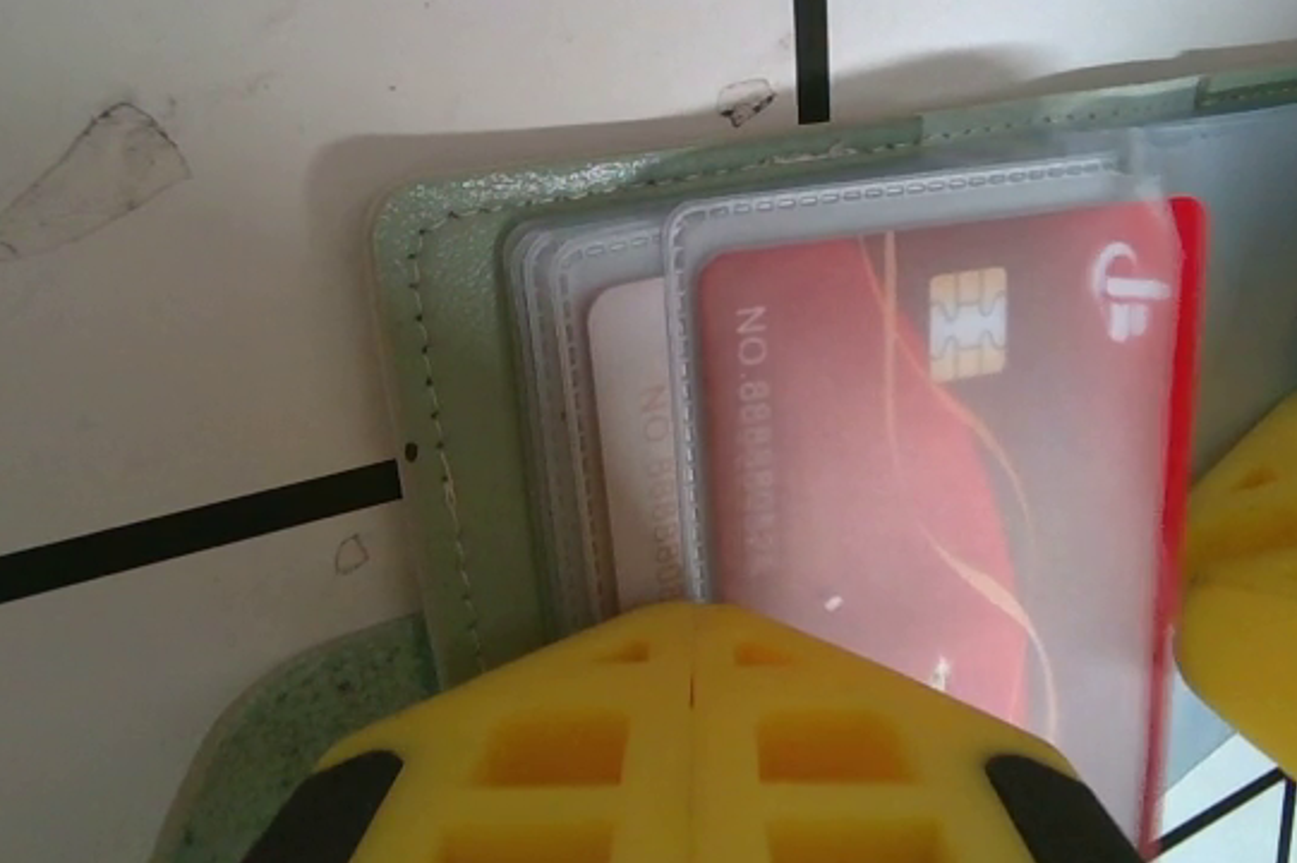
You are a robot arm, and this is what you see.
### Along its longest axis, how long is the pale whitish card located at (629, 442) (cm)?
3.0

### distance from the red card located at (972, 468) to the pale whitish card located at (629, 442) (cm)?
3.5

### The pale whitish card located at (629, 442) — depth (cm)?
8.6

